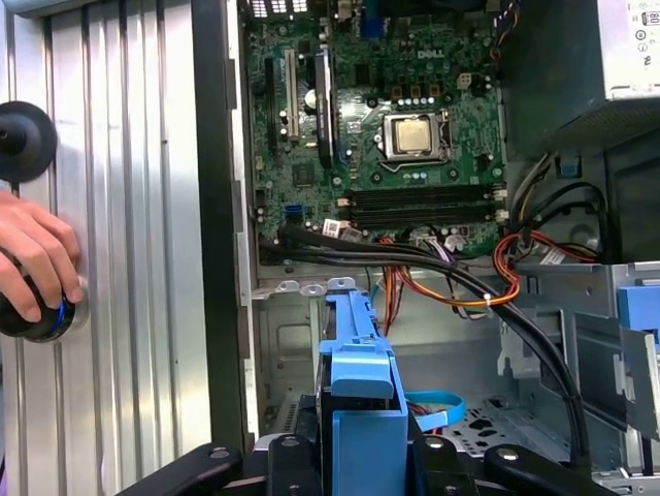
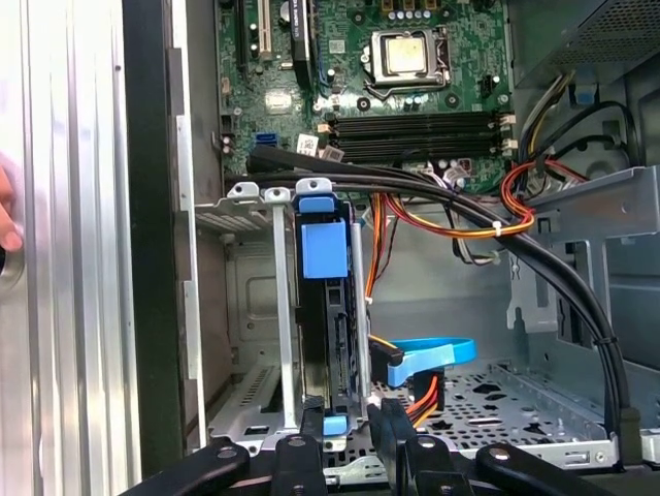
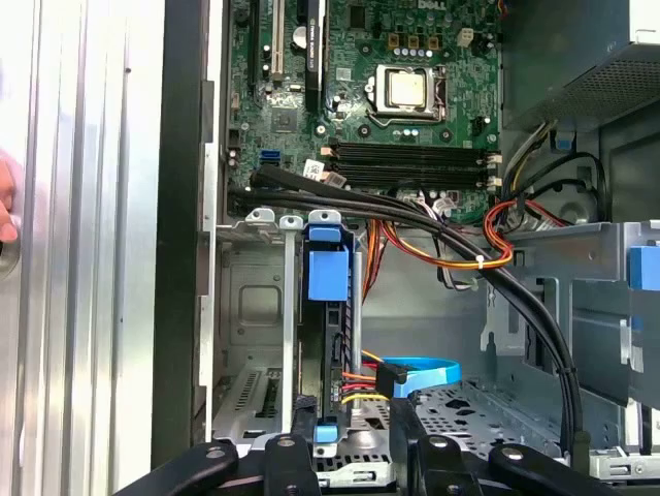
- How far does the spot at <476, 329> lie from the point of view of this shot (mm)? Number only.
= 383
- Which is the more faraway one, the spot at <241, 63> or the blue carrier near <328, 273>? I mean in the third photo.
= spot at <241, 63>
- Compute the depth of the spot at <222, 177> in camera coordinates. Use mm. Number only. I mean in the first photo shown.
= 242
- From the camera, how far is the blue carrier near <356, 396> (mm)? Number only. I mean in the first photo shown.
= 114
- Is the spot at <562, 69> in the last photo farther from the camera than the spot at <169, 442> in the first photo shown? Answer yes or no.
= no
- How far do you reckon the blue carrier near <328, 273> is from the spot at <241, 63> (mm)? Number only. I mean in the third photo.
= 238
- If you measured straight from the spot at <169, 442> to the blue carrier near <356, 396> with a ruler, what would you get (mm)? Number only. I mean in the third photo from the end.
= 372
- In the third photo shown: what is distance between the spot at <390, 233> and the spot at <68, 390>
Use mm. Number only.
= 310
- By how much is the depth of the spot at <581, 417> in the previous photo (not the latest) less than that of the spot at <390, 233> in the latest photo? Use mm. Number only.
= 90
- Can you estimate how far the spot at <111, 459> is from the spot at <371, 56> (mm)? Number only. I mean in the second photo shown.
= 407
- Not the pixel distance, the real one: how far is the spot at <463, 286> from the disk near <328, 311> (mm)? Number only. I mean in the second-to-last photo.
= 192
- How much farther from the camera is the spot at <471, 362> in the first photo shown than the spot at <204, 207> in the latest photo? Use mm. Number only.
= 204
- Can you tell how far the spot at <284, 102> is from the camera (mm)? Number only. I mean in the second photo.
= 338
